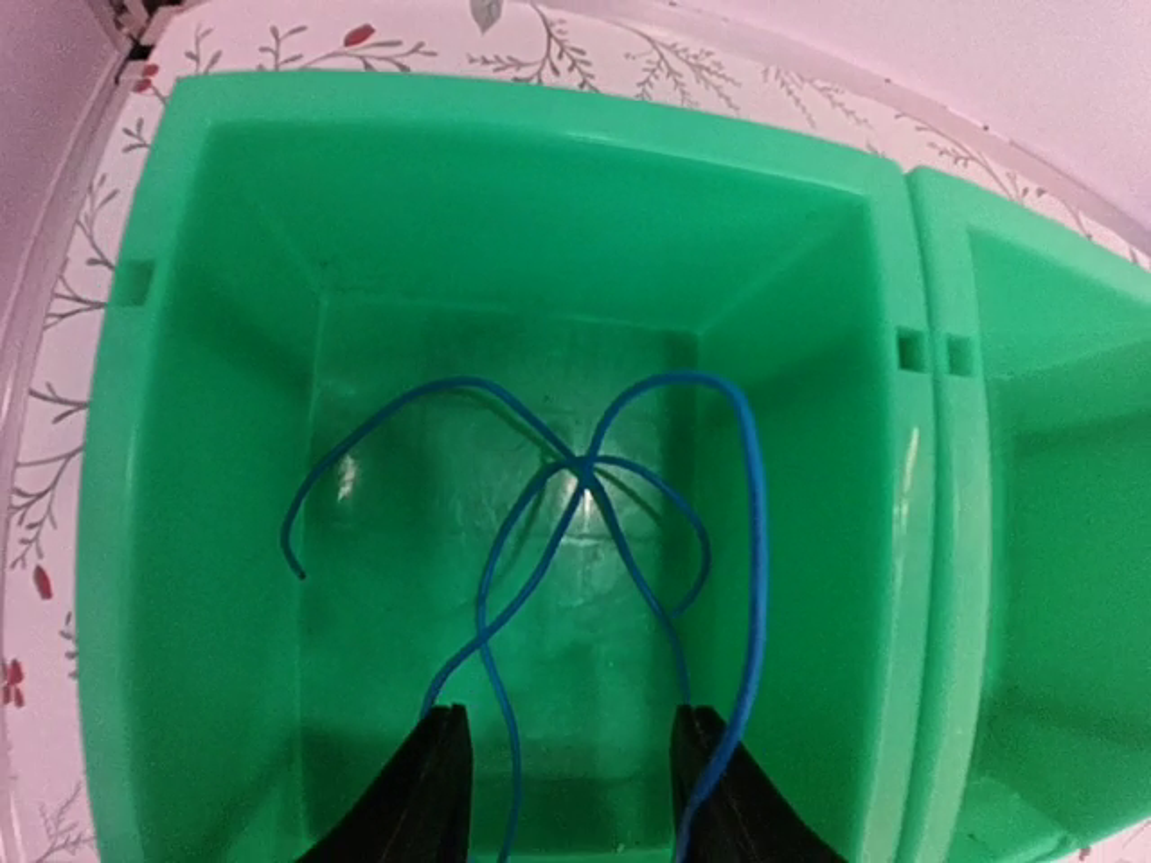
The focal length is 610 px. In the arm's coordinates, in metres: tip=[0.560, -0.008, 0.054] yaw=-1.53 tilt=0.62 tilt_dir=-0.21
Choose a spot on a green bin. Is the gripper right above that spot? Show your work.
Green bin: pixel (346, 241)
Spot straight below the gripper: (537, 665)
Error right in the image ≈ -0.042 m
Error up in the image ≈ 0.090 m
Image right, in the arm's axes = (cos(yaw), sin(yaw)) = (cos(-1.53), sin(-1.53)) = (0.041, -0.999)
Image up, in the arm's axes = (-sin(yaw), cos(yaw)) = (0.999, 0.041)
Move = error right · image right + error up · image up = -0.042 · (0.041, -0.999) + 0.090 · (0.999, 0.041) = (0.088, 0.046) m
Goal = tip + move = (0.560, -0.008) + (0.088, 0.046) = (0.648, 0.038) m
Length of the move = √(0.088² + 0.046²) = 0.099 m
Lined up (within 0.02 m)? 0.099 ≥ 0.02, so no
